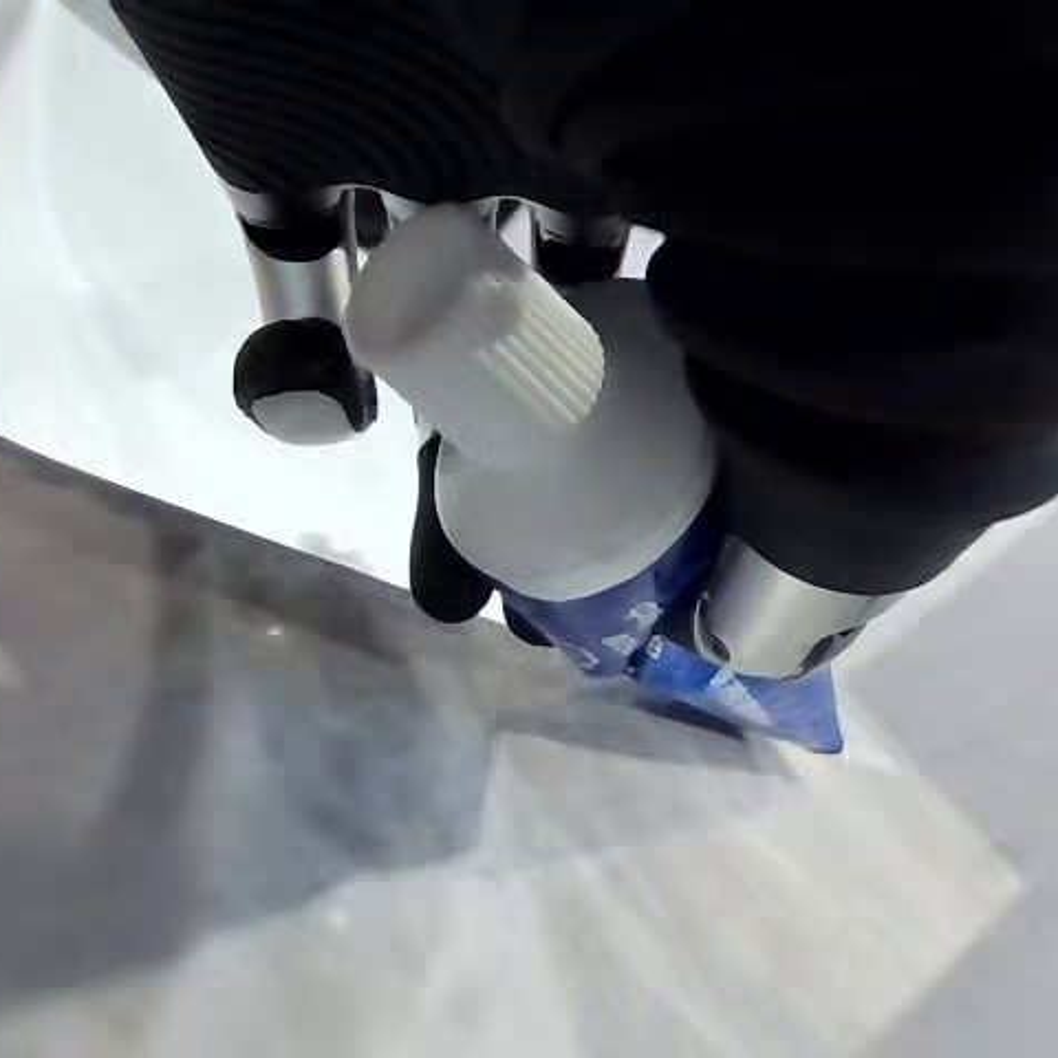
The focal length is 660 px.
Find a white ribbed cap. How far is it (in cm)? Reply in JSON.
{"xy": [455, 320], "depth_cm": 6.9}
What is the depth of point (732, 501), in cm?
8.0
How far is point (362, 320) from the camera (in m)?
0.08
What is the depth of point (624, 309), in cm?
8.6
